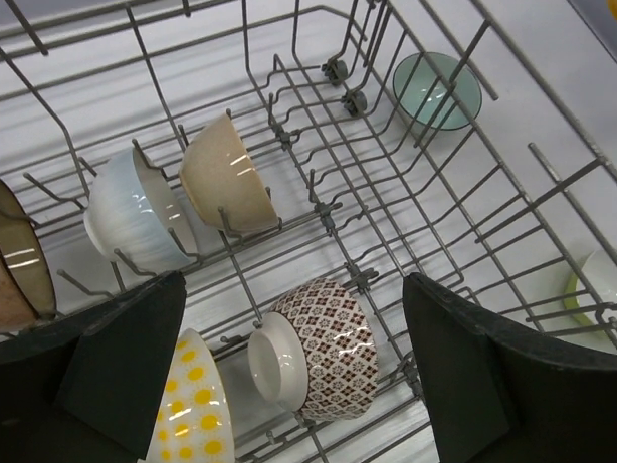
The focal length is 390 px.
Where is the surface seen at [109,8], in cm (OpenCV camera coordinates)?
(-17.1, -19.1, 33.5)

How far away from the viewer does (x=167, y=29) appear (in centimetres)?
51.4

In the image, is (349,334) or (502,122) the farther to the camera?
(502,122)

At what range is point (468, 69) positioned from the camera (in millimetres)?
489

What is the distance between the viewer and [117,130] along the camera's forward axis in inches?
18.05

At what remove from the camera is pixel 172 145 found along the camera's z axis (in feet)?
1.481

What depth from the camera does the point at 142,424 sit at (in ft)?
0.363

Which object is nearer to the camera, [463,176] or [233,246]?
[233,246]

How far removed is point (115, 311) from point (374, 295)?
345 mm

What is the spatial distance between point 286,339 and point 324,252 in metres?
0.167

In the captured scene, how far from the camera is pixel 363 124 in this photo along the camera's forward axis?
491mm

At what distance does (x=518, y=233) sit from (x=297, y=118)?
30.7 centimetres

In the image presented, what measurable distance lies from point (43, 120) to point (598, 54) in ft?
2.568

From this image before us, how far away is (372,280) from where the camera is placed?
1.394 feet

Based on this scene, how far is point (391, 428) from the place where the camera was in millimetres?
390

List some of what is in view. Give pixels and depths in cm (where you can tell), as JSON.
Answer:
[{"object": "beige bowl", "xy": [227, 173], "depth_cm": 32.9}, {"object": "white ribbed bowl", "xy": [137, 210], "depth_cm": 30.5}, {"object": "brown bowl", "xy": [10, 253]}, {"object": "yellow-dotted bowl", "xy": [191, 411], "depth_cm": 25.2}, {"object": "brown-patterned bowl", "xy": [337, 351], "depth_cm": 27.0}]

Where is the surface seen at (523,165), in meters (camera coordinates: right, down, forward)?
(0.284, -0.088, 0.517)

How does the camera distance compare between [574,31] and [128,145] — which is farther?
[574,31]
